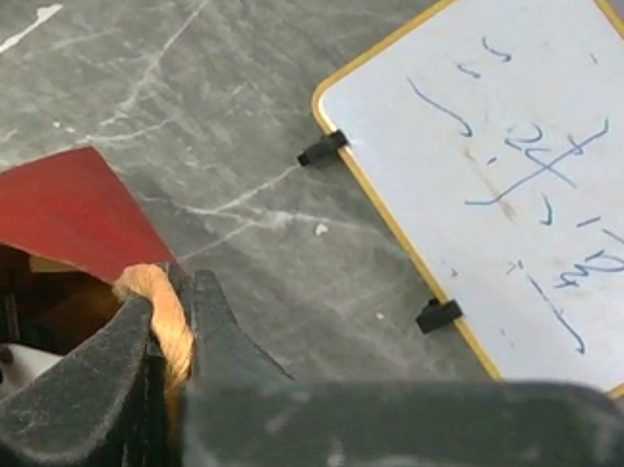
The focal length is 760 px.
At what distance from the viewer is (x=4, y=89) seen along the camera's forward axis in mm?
513

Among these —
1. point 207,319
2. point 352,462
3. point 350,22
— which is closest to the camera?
point 352,462

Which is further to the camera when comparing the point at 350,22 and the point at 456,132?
the point at 350,22

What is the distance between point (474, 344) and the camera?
0.565m

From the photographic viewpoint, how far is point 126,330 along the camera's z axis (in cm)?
10.7

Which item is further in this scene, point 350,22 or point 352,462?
point 350,22

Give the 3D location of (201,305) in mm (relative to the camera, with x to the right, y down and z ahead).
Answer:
(-17, 11, 119)

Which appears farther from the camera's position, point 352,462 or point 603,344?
point 603,344

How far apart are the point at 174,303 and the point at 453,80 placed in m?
0.470

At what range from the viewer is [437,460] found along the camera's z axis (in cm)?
3.4

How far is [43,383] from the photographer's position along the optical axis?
0.088m

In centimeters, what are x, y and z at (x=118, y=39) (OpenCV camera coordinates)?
(-14.6, -14.7, 55.6)

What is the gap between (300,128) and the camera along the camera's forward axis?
592 millimetres

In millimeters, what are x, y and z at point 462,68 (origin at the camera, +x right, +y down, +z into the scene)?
(107, -119, 556)

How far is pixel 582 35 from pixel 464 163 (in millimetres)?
119

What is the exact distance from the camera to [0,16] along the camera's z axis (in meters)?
0.526

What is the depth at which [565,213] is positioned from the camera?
0.558 m

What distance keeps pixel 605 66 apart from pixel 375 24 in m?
0.189

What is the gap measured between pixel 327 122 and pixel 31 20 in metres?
0.232

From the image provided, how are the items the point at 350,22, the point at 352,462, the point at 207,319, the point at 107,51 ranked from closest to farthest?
the point at 352,462 < the point at 207,319 < the point at 107,51 < the point at 350,22

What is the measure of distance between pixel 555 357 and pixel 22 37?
446 mm

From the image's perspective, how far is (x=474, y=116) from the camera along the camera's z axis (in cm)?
55.8

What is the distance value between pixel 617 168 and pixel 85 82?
0.381 m
